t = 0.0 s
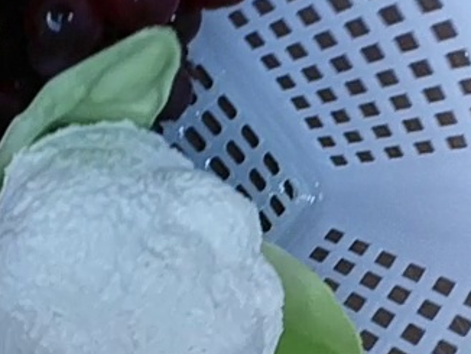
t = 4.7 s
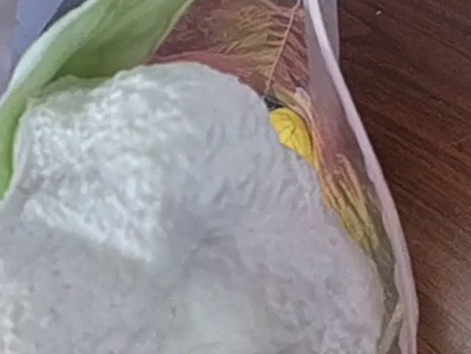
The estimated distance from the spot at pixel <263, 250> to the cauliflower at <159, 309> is 19 millimetres.
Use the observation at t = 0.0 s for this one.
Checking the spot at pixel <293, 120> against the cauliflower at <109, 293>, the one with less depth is the cauliflower at <109, 293>.
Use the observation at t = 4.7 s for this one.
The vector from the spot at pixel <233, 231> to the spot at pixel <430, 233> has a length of 270 millimetres.
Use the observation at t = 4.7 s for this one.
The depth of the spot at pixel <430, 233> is 310 millimetres.
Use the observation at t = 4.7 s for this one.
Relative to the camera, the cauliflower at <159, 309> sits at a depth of 69 millimetres.
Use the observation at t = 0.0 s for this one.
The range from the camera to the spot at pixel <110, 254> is 96 millimetres.
